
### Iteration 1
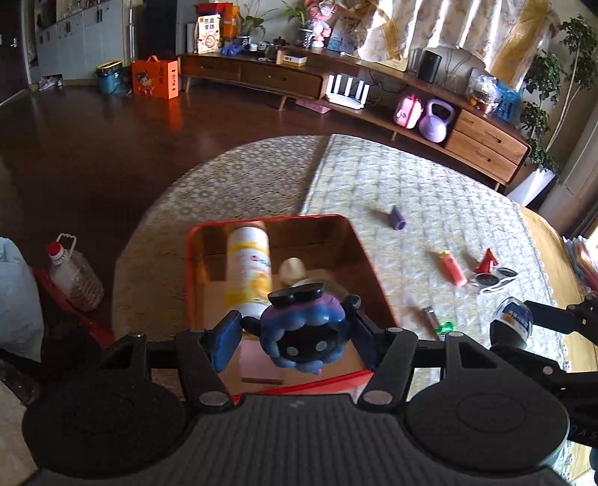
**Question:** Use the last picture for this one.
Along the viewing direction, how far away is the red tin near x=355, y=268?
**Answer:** ~31.6 cm.

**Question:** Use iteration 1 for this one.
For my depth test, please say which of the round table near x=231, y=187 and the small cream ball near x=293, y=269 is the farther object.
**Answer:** The round table.


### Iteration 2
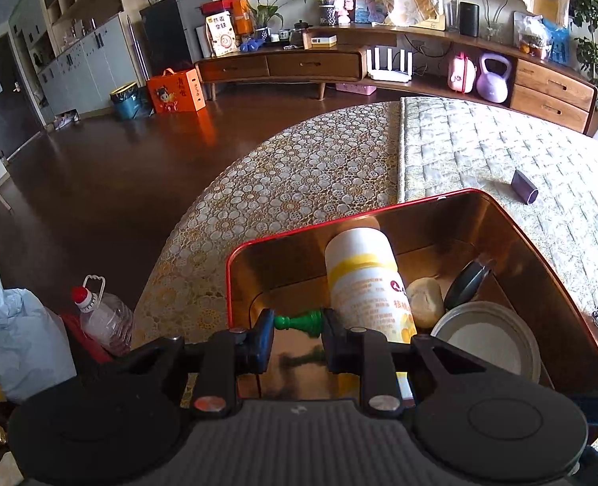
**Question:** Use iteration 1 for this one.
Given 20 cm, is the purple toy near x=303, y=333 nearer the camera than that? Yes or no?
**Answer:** Yes.

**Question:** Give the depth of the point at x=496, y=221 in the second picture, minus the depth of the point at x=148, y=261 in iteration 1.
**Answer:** -15.2 cm.

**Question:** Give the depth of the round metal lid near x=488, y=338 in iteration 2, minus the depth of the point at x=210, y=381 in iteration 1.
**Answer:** 7.9 cm.

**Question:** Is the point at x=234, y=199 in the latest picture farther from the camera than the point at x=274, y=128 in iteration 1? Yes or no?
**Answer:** No.

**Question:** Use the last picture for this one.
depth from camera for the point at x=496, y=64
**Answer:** ~108.6 cm.

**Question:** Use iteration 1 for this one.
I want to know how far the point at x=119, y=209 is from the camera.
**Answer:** ~104.7 cm.

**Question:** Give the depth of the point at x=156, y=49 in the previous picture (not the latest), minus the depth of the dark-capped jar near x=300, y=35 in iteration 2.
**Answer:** 22.9 cm.

